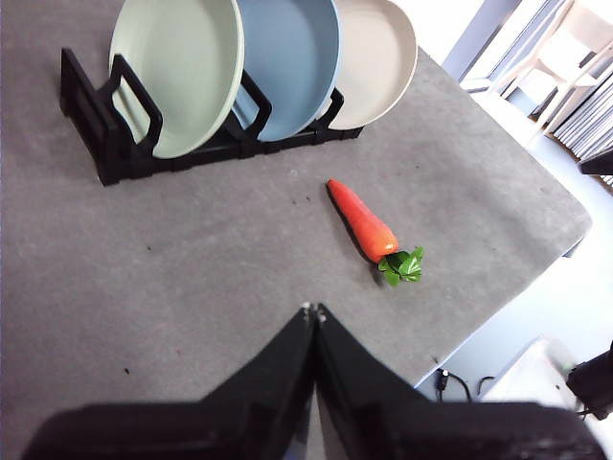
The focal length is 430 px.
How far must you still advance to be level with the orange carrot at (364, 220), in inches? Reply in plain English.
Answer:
Ignoring sideways offset, the orange carrot at (364, 220) is ahead of the fingertips along the tool axis by 15.8 in.
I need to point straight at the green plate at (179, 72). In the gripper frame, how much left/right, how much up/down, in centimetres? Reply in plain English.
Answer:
The sideways and vertical offset from the gripper's axis to the green plate at (179, 72) is 14.6 cm to the left and 6.7 cm up.
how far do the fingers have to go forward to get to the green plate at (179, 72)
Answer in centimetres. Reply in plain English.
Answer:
The green plate at (179, 72) lies ahead of the gripper tips, along the gripper axis, by 39.1 cm.
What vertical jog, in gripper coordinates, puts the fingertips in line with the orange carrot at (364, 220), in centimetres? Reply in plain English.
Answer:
The up/down offset of the orange carrot at (364, 220) from the tool axis, in the gripper frame, is 10.8 cm down.
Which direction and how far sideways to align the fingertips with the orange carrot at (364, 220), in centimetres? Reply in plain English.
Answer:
The side offset from the fingertips to the orange carrot at (364, 220) works out to 6.4 cm to the right.
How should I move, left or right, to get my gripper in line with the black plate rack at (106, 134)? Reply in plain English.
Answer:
Aligning the TCP with the black plate rack at (106, 134) requires a shift to the left.
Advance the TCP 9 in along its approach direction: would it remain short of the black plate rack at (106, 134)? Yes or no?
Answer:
yes
